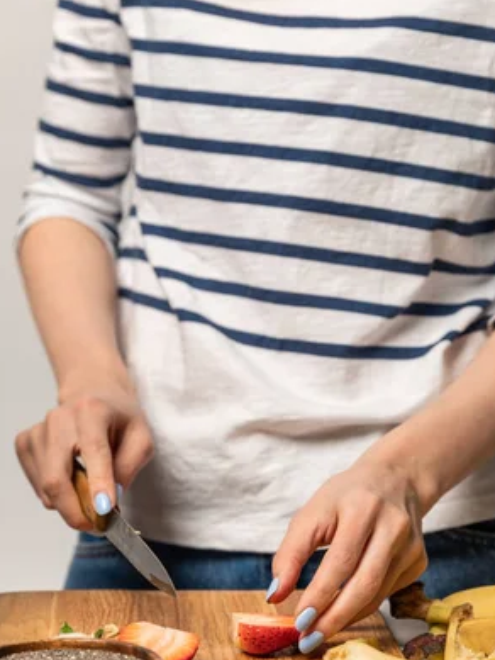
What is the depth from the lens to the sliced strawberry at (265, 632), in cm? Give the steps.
Edges: (233, 633), (299, 636)
Actual size across the line of sight ≈ 4.5 cm
Size in the image = √((299 − 233)² + (636 − 633)²) = 66 px
Focal length ≈ 2010 px
Depth = focal length × actual size ÷ size in the image = 2010 × 4.5 ÷ 66 = 137.0 cm
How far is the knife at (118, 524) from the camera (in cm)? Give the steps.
Edges: (72, 472), (175, 596)
Actual size across the line of sight ≈ 11.6 cm
Size in the image = √((175 − 72)² + (596 − 472)²) = 161 px
Depth = focal length × actual size ÷ size in the image = 2010 × 11.6 ÷ 161 = 144.8 cm
